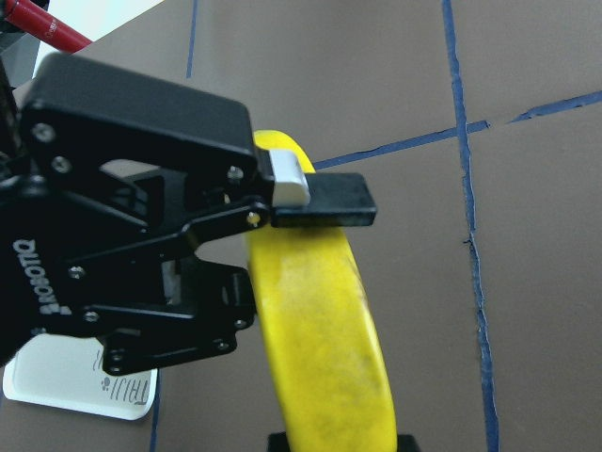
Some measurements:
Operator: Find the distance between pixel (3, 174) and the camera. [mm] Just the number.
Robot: 137
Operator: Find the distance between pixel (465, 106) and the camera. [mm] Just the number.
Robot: 429
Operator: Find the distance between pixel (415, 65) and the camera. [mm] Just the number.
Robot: 472
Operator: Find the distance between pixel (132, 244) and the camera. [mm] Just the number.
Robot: 150
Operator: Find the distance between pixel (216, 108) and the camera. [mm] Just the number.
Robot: 148
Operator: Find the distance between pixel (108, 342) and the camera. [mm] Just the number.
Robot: 182
